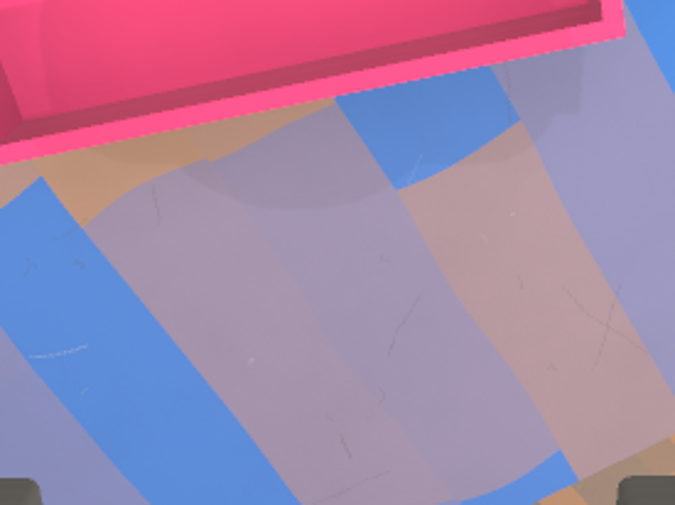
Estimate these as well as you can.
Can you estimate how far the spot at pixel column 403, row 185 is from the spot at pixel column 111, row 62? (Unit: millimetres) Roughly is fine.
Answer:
87
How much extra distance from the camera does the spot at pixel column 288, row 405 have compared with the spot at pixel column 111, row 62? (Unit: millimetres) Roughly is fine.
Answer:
47
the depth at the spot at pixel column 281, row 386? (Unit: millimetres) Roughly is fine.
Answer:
318
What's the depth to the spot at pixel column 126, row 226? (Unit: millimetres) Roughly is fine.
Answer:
298
